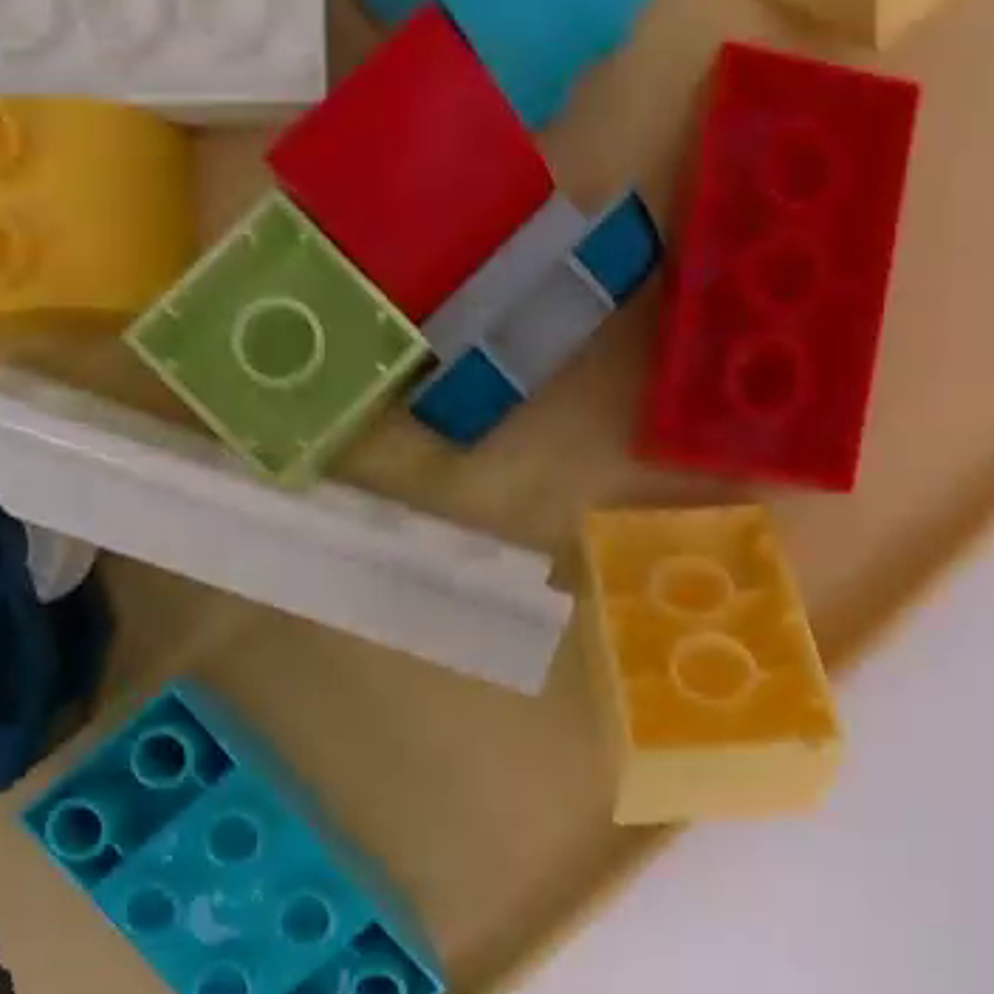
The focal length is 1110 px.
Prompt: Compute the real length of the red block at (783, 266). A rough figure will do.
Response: About 0.07 m.

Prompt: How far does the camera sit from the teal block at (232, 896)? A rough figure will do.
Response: Maybe 0.17 m.

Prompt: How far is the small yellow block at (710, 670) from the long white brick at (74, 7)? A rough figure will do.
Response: Approximately 0.14 m.

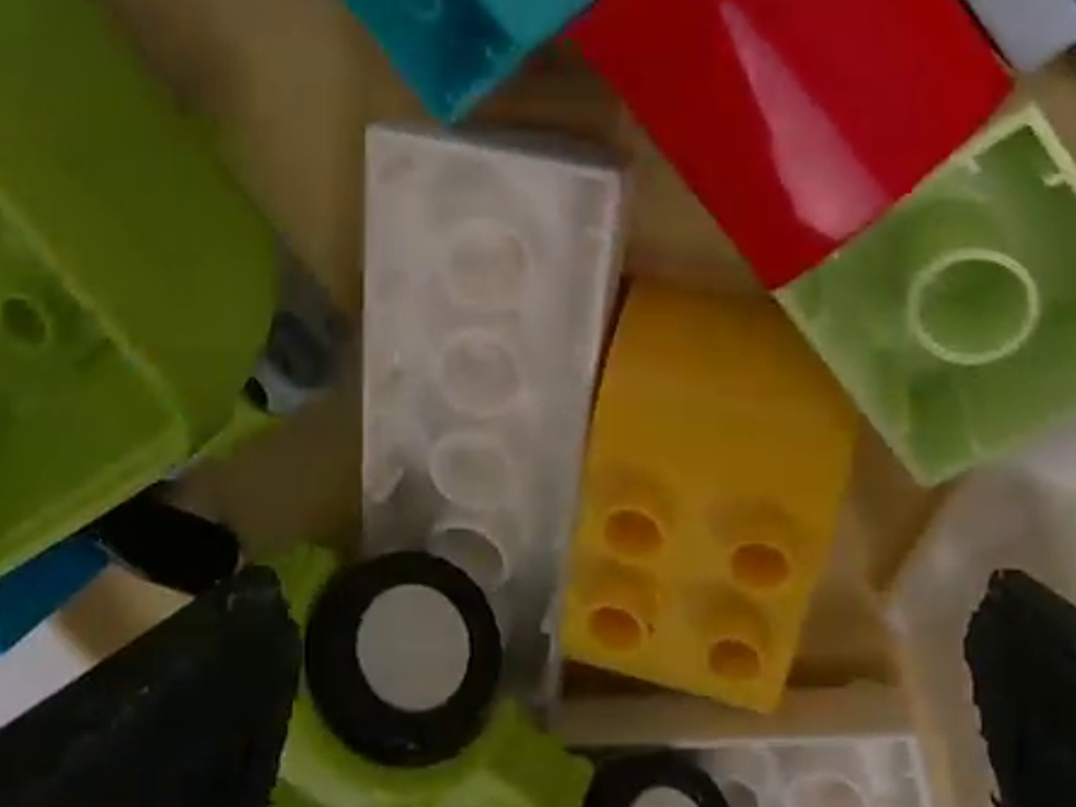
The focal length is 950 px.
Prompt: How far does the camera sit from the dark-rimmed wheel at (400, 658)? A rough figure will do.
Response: Maybe 0.13 m.

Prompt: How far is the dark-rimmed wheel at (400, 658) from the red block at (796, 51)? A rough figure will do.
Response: Approximately 0.09 m.

